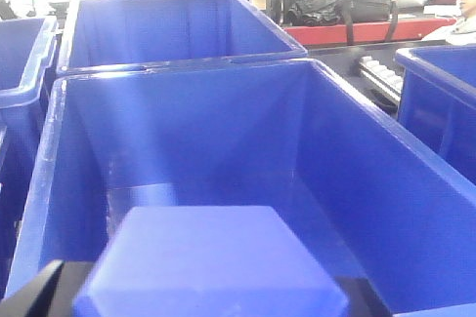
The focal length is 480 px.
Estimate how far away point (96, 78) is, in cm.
62.0
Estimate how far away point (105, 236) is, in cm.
61.2
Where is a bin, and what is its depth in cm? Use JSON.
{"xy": [135, 31], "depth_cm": 105.1}
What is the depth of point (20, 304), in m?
0.090
